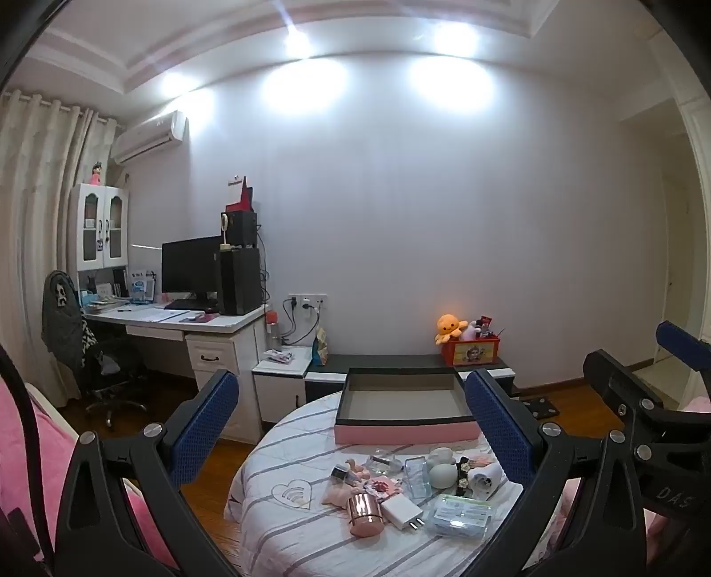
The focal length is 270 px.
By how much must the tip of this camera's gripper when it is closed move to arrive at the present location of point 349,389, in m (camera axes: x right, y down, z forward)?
(-0.001, 0.201, 0.506)

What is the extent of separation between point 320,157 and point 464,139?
92.3cm

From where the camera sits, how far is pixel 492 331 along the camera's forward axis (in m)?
1.483

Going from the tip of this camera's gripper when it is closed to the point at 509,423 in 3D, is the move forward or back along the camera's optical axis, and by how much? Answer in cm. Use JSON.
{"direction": "back", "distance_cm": 5.8}

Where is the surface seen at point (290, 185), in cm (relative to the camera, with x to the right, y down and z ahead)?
(-36.1, -65.8, 157.0)

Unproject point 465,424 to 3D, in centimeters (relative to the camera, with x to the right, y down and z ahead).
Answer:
(20.8, 23.6, 41.7)

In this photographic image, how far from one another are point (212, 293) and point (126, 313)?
667 mm

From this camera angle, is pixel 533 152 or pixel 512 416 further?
pixel 533 152

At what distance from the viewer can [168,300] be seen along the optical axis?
5.593ft

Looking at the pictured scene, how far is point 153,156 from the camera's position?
163.5 centimetres

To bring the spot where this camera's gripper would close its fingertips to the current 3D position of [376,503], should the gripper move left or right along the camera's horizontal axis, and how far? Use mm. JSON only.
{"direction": "right", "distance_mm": 35}

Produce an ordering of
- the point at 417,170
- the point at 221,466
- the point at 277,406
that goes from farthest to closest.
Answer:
the point at 417,170 → the point at 277,406 → the point at 221,466

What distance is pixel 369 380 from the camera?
65.0 centimetres

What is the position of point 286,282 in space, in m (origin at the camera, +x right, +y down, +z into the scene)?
(-0.387, -0.062, 1.648)

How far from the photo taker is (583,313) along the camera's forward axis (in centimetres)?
147.6

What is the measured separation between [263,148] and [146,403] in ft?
6.498

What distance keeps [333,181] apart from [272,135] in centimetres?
55.7

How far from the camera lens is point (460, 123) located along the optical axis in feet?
4.641

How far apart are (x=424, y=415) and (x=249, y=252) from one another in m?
1.254

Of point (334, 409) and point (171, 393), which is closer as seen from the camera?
point (334, 409)

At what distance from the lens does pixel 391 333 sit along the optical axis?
1.628 meters

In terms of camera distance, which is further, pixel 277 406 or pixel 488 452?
pixel 277 406

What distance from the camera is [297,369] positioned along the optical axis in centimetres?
138.0

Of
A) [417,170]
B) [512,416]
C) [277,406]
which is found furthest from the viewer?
[417,170]

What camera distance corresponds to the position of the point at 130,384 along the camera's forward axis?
4.246 feet

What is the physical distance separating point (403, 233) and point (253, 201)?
3.134 feet

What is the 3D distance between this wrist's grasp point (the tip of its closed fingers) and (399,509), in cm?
29.0
